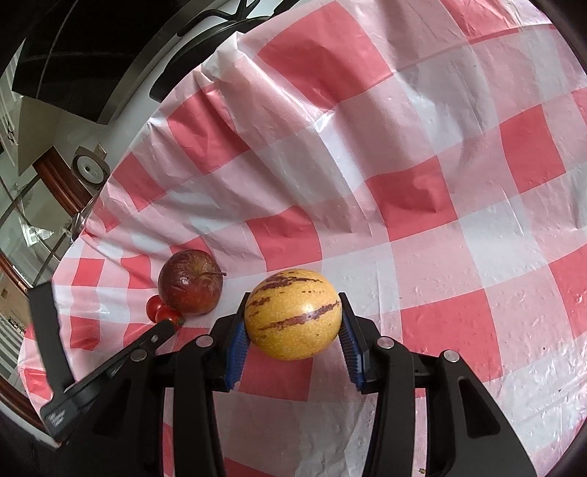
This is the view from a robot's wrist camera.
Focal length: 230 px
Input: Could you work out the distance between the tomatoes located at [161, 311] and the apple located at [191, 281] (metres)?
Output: 0.080 metres
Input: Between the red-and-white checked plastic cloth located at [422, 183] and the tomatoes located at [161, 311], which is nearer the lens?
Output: the red-and-white checked plastic cloth
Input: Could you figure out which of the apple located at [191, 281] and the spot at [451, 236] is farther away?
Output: the apple located at [191, 281]
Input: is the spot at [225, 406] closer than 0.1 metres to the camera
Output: no
